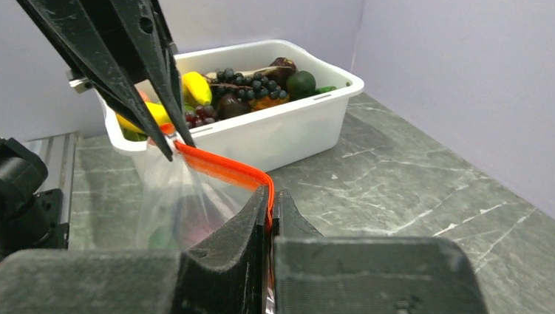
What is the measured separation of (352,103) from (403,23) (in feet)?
0.716

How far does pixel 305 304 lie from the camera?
31 millimetres

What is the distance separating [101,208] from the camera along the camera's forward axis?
52.6cm

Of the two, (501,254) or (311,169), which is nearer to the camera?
(501,254)

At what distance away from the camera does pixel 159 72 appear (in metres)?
0.199

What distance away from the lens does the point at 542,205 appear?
521mm

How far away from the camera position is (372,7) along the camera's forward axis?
788mm

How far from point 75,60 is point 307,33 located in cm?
68.3

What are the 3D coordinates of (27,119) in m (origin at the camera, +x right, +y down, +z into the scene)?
(-0.506, -0.076, 0.655)

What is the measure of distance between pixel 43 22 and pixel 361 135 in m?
0.609

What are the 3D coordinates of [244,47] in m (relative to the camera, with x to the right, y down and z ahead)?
(-0.075, -0.248, 0.728)

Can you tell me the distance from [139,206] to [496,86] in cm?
64.6

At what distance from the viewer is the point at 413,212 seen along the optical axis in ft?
1.706

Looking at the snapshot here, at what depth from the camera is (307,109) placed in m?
0.530

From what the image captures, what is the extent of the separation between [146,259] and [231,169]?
0.434ft

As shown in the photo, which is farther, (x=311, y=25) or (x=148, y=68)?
(x=311, y=25)

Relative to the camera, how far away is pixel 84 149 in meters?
0.656

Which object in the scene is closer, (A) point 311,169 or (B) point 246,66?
(A) point 311,169

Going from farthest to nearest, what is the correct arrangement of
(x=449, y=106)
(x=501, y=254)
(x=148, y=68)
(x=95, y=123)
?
(x=95, y=123), (x=449, y=106), (x=501, y=254), (x=148, y=68)

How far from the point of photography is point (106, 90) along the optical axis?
0.690ft

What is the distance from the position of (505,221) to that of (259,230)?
55.3 cm

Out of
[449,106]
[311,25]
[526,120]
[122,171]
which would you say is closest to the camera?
[526,120]

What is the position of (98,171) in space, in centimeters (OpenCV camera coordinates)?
(-33.4, 2.6, 60.4)
